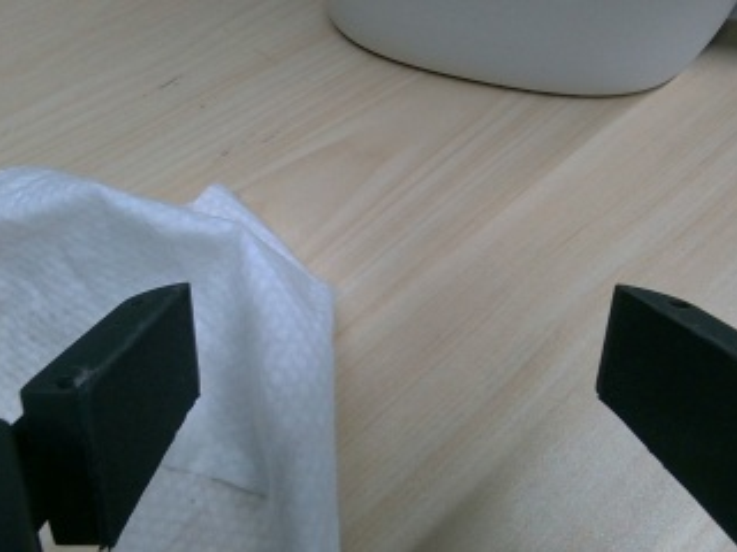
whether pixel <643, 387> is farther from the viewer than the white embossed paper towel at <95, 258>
nope

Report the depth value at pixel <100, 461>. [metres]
about 0.065 metres

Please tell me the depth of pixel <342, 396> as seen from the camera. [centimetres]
about 15.3 centimetres

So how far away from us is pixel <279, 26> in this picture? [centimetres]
about 25.4 centimetres

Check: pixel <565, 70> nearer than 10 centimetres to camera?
nope

